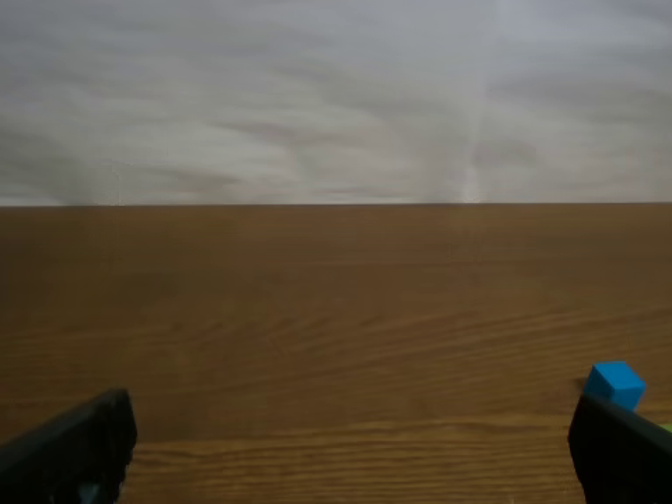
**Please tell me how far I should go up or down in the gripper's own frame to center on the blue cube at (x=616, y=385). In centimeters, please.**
down: 15.6

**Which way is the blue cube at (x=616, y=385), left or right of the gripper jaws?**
right

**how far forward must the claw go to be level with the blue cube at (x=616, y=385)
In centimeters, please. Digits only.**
18.9

